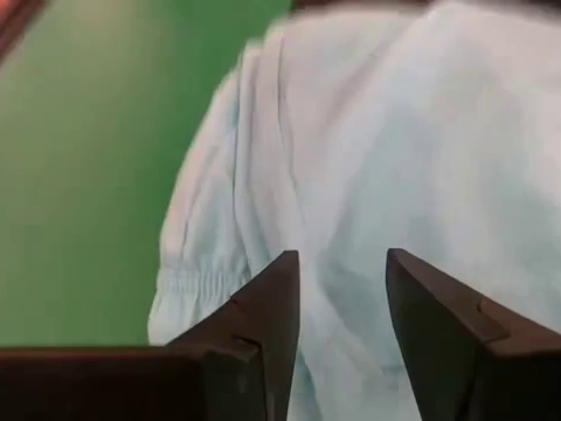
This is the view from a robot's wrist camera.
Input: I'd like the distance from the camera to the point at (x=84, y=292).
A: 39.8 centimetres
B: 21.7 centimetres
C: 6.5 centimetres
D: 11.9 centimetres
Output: B
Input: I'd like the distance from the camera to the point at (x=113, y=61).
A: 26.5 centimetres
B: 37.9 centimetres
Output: A
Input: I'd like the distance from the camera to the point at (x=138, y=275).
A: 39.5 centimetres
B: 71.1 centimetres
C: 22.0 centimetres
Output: C
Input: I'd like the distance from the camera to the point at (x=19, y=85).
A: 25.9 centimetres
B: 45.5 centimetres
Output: A
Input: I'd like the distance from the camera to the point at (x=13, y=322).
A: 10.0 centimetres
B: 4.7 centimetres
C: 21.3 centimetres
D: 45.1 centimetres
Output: C
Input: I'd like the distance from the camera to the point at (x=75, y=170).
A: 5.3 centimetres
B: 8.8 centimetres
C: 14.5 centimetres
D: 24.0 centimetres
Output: D
